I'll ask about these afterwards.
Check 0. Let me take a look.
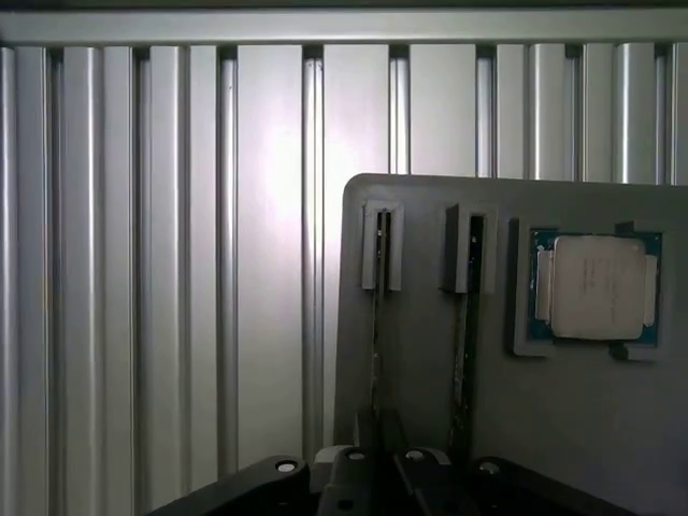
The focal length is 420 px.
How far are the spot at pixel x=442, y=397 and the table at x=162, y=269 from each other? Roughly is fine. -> That's roughly 5 inches.
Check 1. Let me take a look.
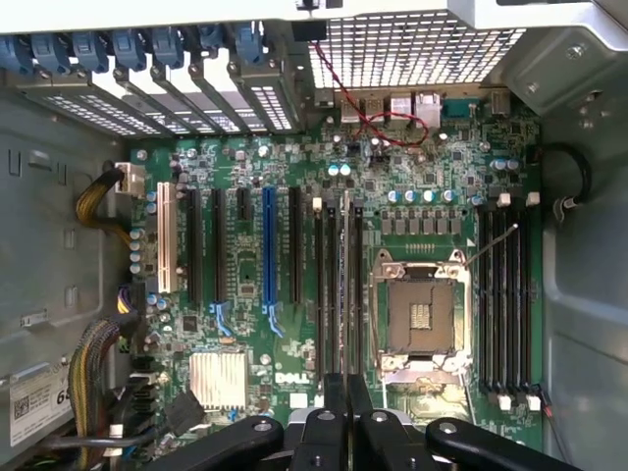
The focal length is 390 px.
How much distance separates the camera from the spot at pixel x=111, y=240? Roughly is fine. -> It's roughly 12 inches from the lens.
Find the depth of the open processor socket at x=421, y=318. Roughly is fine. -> Around 12 inches.
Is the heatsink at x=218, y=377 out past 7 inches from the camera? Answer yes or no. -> yes
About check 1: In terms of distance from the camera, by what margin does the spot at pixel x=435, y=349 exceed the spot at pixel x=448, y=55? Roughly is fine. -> 3 inches behind.
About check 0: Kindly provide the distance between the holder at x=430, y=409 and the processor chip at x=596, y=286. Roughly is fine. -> Roughly 3 inches.
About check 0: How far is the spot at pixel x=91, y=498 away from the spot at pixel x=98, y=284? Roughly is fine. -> Approximately 4 inches.
